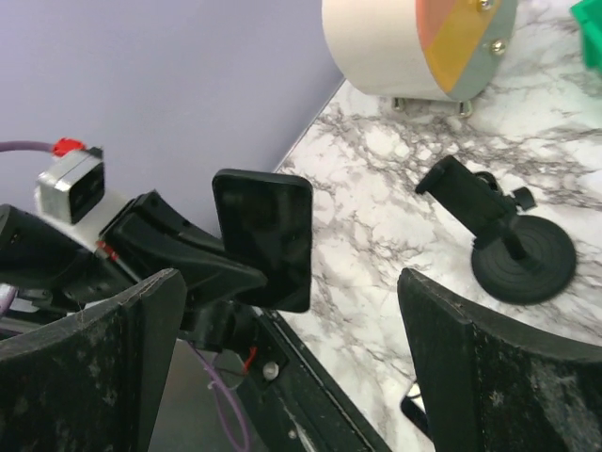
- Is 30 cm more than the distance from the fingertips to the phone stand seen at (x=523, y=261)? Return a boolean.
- False
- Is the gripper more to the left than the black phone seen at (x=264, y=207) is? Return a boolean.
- False
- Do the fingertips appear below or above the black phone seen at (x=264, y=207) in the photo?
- Below
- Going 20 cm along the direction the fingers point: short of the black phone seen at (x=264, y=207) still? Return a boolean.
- False
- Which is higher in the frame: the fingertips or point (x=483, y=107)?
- Point (x=483, y=107)
